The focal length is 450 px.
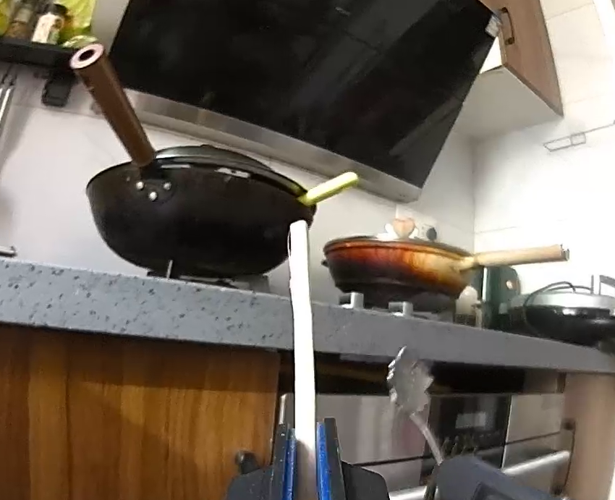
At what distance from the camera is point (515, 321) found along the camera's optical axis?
0.937 metres

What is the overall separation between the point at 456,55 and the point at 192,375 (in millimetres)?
1091

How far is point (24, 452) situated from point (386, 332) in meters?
0.340

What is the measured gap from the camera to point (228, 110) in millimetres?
945

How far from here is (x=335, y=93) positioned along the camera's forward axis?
1023 mm

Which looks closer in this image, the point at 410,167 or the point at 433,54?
the point at 433,54

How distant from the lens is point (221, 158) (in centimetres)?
54.2

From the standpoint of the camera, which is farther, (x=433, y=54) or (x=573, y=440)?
(x=433, y=54)

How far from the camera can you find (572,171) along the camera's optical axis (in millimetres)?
1170

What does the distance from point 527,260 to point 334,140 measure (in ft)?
1.827

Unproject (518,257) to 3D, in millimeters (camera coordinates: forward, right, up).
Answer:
(741, 378, -2)

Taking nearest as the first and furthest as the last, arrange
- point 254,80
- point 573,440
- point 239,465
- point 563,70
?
point 239,465 → point 573,440 → point 254,80 → point 563,70

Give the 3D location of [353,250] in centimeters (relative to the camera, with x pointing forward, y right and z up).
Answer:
(83.9, 8.6, -0.1)

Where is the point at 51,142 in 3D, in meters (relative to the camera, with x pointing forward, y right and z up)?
(0.796, -0.522, 0.242)

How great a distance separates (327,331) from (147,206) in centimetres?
29.0

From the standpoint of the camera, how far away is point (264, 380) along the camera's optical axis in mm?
376

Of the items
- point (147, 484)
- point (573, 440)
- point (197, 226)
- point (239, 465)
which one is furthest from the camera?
point (573, 440)

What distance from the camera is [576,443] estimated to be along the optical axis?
0.708m

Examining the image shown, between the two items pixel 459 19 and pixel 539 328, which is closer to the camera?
pixel 539 328

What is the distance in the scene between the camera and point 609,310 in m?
0.749

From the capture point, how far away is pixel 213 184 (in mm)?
533

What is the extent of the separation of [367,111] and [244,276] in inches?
24.40

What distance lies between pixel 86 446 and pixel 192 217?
1.046 ft
